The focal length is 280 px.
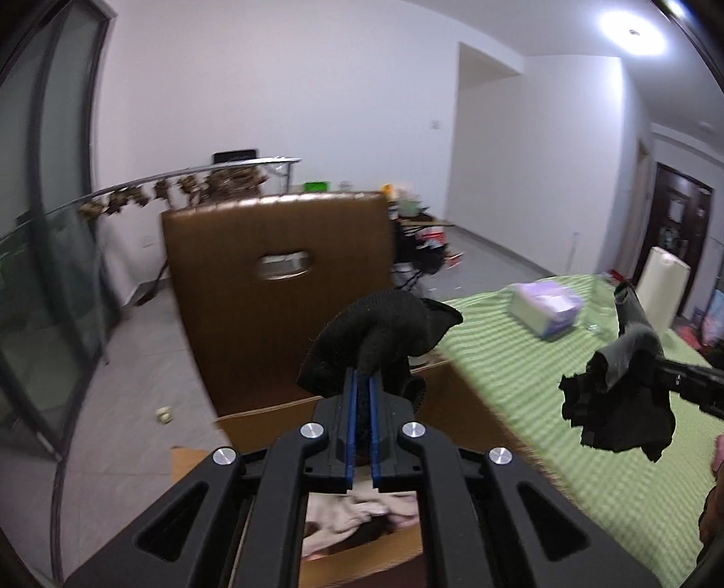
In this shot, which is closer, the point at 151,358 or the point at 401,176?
the point at 151,358

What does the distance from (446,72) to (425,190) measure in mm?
1312

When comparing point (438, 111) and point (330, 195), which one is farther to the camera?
point (438, 111)

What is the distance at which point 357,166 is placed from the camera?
7.302 ft

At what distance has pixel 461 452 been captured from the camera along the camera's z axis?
7.0cm

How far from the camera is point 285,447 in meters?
0.068

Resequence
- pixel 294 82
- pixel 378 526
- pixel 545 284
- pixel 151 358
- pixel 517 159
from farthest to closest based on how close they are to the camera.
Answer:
pixel 517 159
pixel 294 82
pixel 151 358
pixel 545 284
pixel 378 526

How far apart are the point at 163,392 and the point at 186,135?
1.725m

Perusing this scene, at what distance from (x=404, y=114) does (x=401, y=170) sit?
554 millimetres

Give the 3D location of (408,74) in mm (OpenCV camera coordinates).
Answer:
(415, -1993, 1962)

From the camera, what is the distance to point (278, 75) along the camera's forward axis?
5.226 ft

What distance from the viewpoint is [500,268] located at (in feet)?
9.162

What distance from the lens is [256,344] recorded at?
0.448 metres

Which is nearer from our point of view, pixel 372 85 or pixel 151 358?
pixel 151 358

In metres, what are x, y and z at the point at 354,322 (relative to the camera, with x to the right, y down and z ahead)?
(-0.004, 0.013, 0.132)

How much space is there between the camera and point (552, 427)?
25.7 cm

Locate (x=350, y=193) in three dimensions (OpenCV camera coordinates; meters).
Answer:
(-0.020, -0.180, 0.482)

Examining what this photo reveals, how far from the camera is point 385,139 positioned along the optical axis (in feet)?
7.226

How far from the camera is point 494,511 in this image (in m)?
0.050

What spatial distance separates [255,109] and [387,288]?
1.974 m

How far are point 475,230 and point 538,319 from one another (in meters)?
3.560

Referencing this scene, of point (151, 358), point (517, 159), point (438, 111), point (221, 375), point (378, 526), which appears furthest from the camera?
point (517, 159)

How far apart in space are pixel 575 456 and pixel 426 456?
1.014 feet
